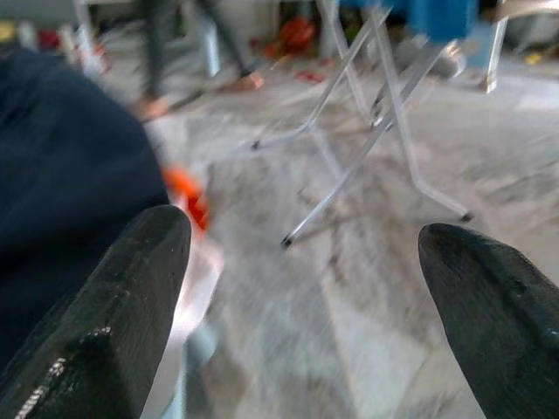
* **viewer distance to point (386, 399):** 78.1 centimeters.
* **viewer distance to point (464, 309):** 7.8 centimeters.
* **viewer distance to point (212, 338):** 84.2 centimeters.
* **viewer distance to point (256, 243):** 108.0 centimeters.
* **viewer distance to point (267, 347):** 85.9 centimeters.
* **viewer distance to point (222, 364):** 83.3 centimeters.
